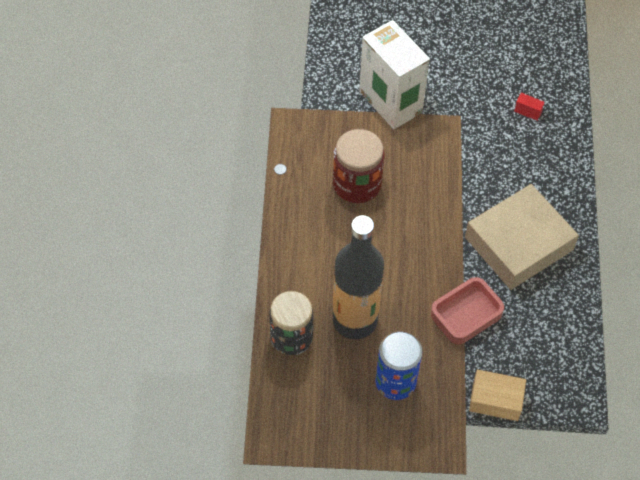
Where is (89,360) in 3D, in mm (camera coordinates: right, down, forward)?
(-560, 293, 3053)

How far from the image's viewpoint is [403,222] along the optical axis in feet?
7.182

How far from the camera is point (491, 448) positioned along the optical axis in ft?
9.683

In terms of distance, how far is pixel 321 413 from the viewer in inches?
78.94

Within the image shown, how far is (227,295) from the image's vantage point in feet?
10.331

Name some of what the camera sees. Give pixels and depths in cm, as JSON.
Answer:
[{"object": "jar", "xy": [291, 323], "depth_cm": 197.2}, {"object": "tray", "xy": [467, 310], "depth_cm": 209.9}]

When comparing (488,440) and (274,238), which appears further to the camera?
(488,440)

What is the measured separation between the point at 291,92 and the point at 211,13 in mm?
365

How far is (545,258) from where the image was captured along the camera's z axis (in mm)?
2110

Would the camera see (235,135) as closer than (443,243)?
No

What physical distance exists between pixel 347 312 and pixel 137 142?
1.532m

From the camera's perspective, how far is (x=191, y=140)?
3388 millimetres

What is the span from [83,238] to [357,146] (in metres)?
1.294

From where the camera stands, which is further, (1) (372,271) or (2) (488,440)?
(2) (488,440)

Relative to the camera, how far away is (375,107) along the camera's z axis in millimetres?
2307

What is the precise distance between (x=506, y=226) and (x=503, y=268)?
0.247 feet

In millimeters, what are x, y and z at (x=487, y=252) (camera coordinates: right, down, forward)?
(284, 21, 2129)

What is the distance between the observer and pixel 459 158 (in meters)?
2.260
